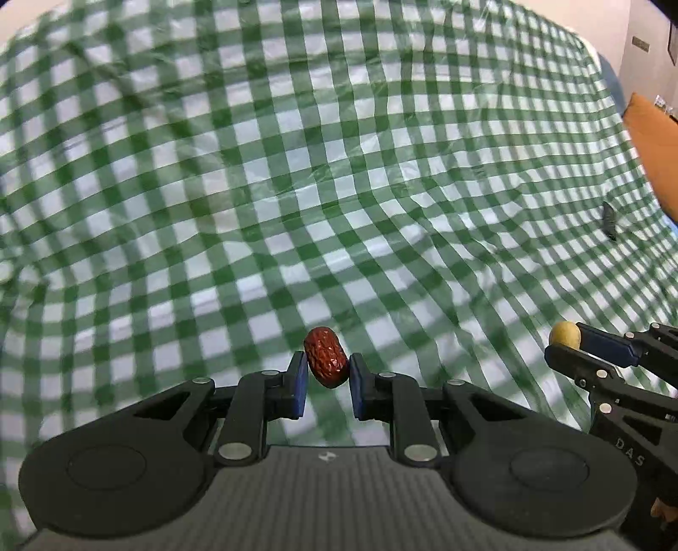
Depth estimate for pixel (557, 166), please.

552 mm or so.

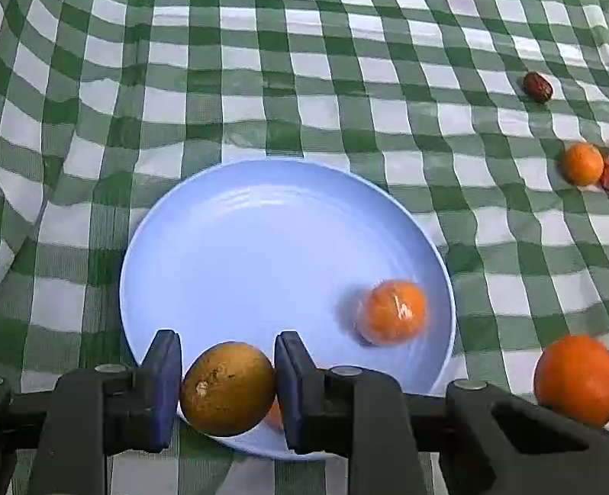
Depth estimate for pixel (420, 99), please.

480 mm or so.

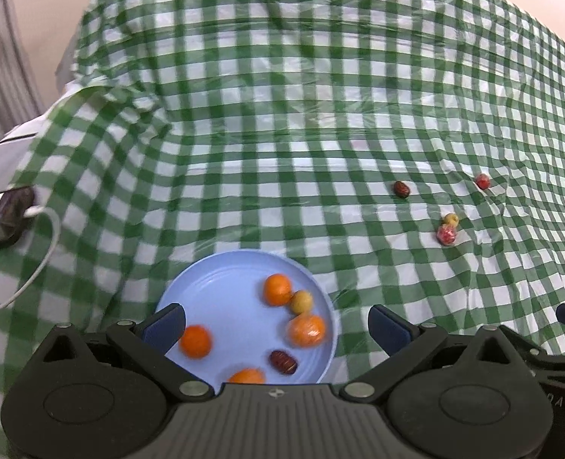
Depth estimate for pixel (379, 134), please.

542 mm or so.

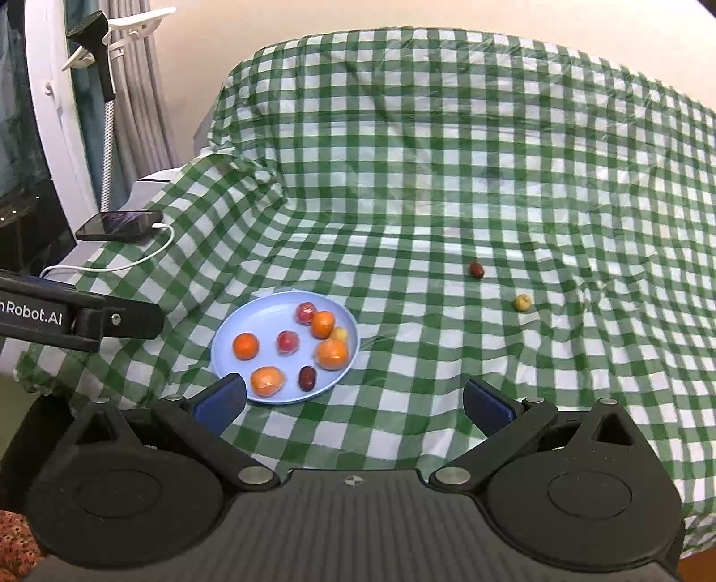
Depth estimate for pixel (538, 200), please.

629 mm or so.

